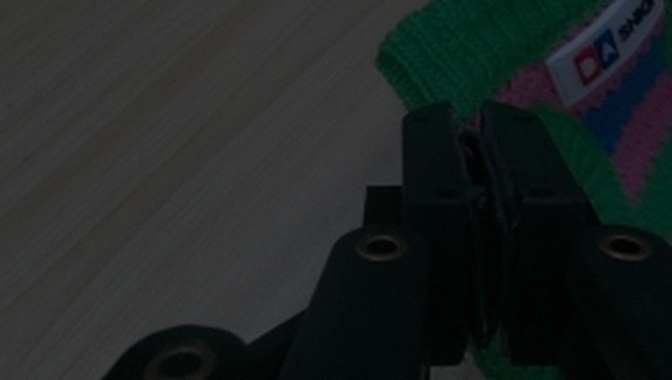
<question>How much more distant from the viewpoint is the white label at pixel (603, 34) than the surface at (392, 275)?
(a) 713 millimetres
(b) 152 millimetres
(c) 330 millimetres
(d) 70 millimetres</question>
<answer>d</answer>
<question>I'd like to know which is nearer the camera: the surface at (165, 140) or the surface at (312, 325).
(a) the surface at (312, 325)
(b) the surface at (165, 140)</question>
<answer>a</answer>
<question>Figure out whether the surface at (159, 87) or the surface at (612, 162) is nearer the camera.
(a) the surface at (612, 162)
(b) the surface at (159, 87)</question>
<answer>a</answer>
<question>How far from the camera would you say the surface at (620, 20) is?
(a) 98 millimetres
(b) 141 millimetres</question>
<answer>b</answer>
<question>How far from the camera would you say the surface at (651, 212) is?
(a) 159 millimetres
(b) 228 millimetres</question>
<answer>a</answer>
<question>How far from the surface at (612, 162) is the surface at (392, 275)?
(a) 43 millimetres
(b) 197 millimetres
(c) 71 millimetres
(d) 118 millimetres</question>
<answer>d</answer>
